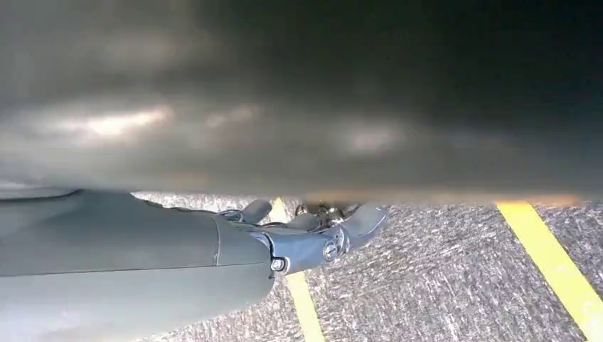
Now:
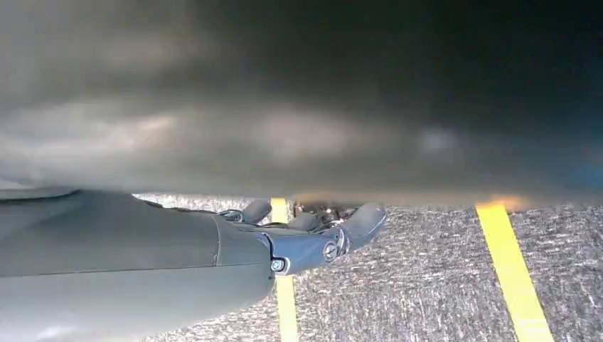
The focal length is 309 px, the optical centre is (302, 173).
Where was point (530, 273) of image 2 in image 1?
[546, 221]
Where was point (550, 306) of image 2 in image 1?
[574, 248]
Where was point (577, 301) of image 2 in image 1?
out of view
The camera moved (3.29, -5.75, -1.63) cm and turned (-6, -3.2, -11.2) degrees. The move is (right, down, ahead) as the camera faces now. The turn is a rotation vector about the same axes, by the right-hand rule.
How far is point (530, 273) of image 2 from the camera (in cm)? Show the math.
In image 1: (546, 221)
Lens distortion: small
With the camera's turn undone = (546, 221) rotated by (6, 3.2, 11.2) degrees = (559, 239)
Parallax in y = 239 − 273 = -34 px
Pixels from centre = 239 − 173 = 66 px
Depth = (focal length × move down − pixels from centre × move ahead) / parallax = (309 × (-5.75) − 66 × (-1.63)) / (-34) = (-1776.75 − (-107.58)) / (-34) = -1669.17 / (-34) = 49.1 cm
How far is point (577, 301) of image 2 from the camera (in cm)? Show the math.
In image 1: out of view, so can't triangulate
Depth by eye ≈ 46.2 cm
